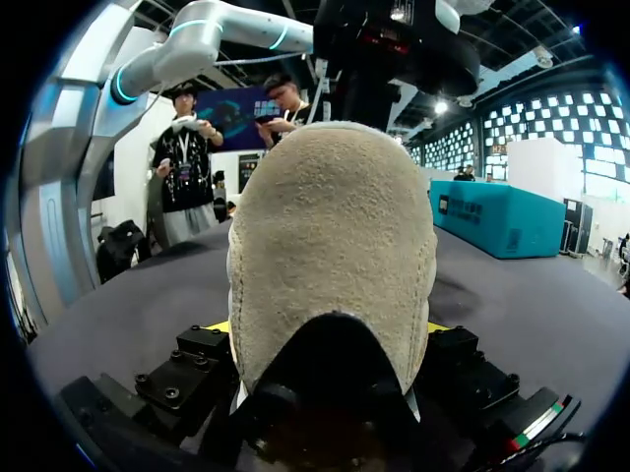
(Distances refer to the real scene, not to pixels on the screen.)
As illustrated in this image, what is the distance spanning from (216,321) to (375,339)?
0.151m

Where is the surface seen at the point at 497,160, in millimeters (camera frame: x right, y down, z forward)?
(4553, -2187, 3870)

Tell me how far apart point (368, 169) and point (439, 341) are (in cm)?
7.4

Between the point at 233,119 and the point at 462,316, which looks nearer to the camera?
the point at 462,316

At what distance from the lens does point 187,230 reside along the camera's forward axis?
1.215m

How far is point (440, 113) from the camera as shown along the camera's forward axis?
4.546 metres

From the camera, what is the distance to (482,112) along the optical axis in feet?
12.243

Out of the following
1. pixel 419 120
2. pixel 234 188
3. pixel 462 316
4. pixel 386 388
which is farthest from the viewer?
pixel 419 120

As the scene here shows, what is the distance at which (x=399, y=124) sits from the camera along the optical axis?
18.505ft

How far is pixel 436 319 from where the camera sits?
16.0 cm

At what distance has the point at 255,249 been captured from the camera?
0.203 ft

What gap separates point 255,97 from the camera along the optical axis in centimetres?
148.8

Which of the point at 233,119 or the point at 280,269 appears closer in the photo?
the point at 280,269

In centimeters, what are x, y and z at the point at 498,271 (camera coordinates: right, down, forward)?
(27.0, 4.8, 24.5)

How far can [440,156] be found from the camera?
5.492 meters

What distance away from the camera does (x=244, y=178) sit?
15.119ft

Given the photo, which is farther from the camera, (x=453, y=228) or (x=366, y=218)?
(x=453, y=228)

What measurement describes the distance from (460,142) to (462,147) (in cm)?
20.0

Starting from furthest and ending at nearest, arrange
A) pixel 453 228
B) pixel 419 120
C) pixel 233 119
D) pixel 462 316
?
pixel 419 120, pixel 233 119, pixel 453 228, pixel 462 316

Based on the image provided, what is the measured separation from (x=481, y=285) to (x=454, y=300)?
68mm

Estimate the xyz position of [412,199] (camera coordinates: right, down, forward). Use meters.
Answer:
(0.028, -0.014, 0.064)

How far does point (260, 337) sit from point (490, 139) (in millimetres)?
6599

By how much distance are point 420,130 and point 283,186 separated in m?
7.179
